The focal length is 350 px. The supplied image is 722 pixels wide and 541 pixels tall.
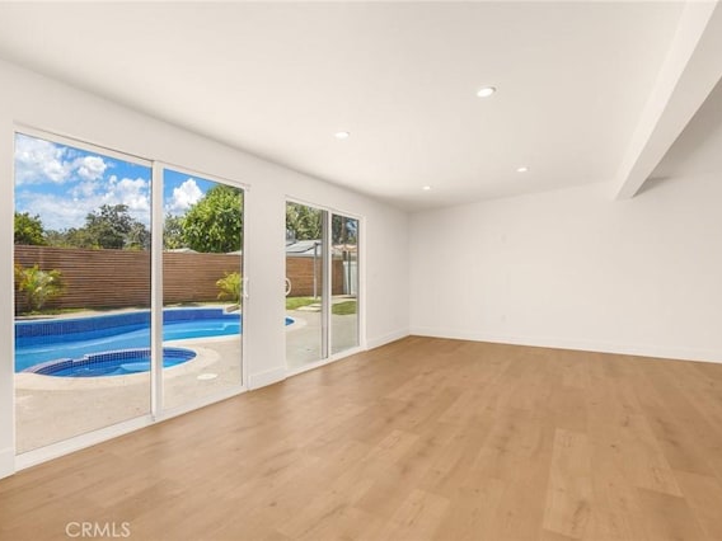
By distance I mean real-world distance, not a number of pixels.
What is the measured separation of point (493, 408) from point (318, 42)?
3291mm

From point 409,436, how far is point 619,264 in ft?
15.8

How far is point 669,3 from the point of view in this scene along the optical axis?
184cm

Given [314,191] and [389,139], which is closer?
[389,139]

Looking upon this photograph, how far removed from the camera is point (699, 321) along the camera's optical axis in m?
5.19

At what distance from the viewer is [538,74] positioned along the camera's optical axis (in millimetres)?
2450

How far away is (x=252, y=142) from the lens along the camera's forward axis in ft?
11.5

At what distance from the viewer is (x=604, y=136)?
3.68 m

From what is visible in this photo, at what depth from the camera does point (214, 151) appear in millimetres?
3452

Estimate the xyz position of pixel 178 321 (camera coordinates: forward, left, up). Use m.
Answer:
(3.21, 1.70, -0.48)

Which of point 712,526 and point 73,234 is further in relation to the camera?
point 73,234

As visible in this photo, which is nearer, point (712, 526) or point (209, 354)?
point (712, 526)

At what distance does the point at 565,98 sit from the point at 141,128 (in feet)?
11.2

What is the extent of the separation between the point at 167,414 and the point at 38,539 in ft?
4.64

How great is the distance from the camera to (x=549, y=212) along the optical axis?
613cm

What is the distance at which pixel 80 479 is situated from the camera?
2105 millimetres

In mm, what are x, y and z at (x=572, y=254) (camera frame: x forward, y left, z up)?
(5944, -3470, 258)

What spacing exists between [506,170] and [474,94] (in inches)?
92.4

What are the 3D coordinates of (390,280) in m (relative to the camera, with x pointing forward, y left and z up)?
(6.74, -0.56, -0.19)

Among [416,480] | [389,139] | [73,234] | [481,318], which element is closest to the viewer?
[416,480]

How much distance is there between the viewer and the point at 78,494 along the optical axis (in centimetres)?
195

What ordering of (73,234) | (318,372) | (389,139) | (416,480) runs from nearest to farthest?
(416,480) < (73,234) < (389,139) < (318,372)

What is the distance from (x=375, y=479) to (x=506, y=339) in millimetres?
5001
